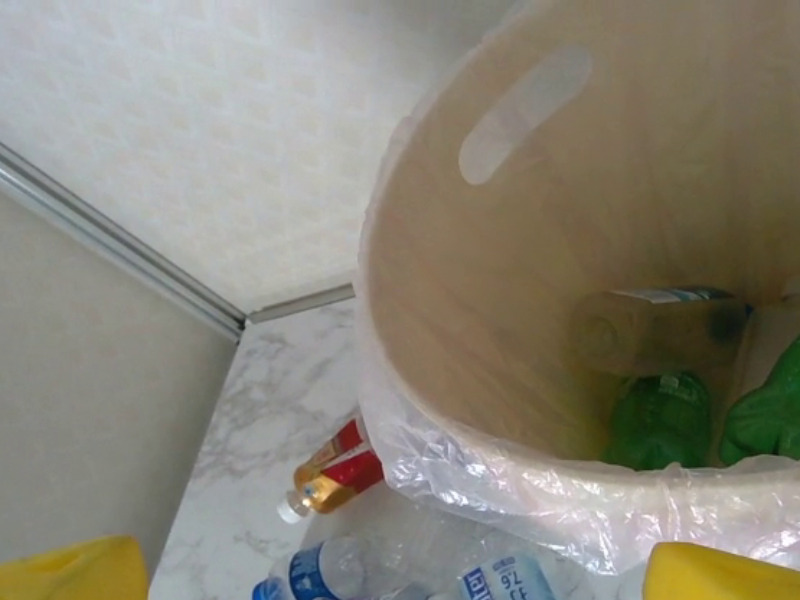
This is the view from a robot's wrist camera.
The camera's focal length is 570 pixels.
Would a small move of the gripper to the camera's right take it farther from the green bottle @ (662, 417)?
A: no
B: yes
A
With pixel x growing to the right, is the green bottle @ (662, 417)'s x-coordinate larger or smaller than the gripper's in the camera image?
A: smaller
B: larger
B
